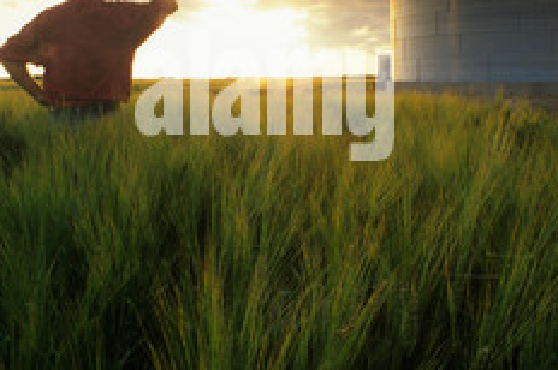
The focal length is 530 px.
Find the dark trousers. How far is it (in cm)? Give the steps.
Location: (82, 111)
Edges: (51, 118), (121, 104)
Span in pixels = √((121 − 51)² + (118 − 104)²) = 71 px
Real span ≈ 37.9 cm
Distance = focal length × real span ÷ span in pixels = 530 × 37.9 ÷ 71 = 282.9 cm
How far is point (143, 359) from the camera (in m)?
1.08
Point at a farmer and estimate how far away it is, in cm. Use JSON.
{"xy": [87, 39], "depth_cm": 289.8}
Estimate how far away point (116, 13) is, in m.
2.94
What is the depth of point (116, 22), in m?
2.95
